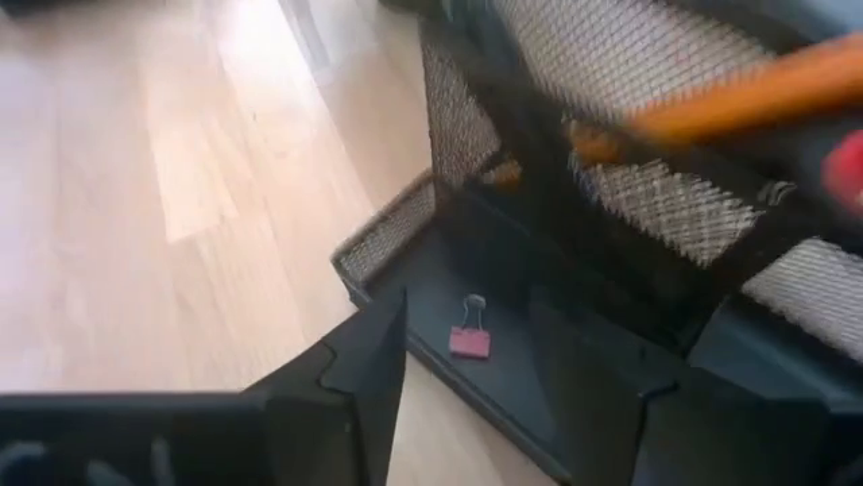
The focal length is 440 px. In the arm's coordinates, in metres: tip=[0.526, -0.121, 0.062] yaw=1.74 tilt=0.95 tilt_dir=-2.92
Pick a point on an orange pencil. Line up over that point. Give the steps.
Orange pencil: pixel (755, 93)
Spot straight below the gripper: (470, 383)
Gap right in the image: about 0.061 m
Gap up in the image: about 0.032 m
Image right, in the arm's axes = (cos(yaw), sin(yaw)) = (cos(1.74), sin(1.74)) = (-0.168, 0.986)
Image up, in the arm's axes = (-sin(yaw), cos(yaw)) = (-0.986, -0.168)
Move = gap right * image right + gap up * image up = 0.061 * (-0.168, 0.986) + 0.032 * (-0.986, -0.168) = (-0.042, 0.055) m
New position = tip + move = (0.526, -0.121) + (-0.042, 0.055) = (0.484, -0.066) m
Length of the move = sqrt((-0.042)^2 + 0.055^2) = 0.069 m
Lined up to begin with (within 0.02 m)? 0.069 >= 0.02, so no
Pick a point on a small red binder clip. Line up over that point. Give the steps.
Small red binder clip: pixel (469, 336)
Spot straight below the gripper: (470, 383)
Gap right in the image: about 0.001 m
Gap up in the image: about 0.017 m
Image right, in the arm's axes = (cos(yaw), sin(yaw)) = (cos(1.74), sin(1.74)) = (-0.168, 0.986)
Image up, in the arm's axes = (-sin(yaw), cos(yaw)) = (-0.986, -0.168)
Move = gap right * image right + gap up * image up = 0.001 * (-0.168, 0.986) + 0.017 * (-0.986, -0.168) = (-0.017, -0.002) m
New position = tip + move = (0.526, -0.121) + (-0.017, -0.002) = (0.509, -0.123) m
Length of the move = sqrt((-0.017)^2 + (-0.002)^2) = 0.017 m
Lined up to begin with (within 0.02 m)? 0.017 < 0.02, so yes
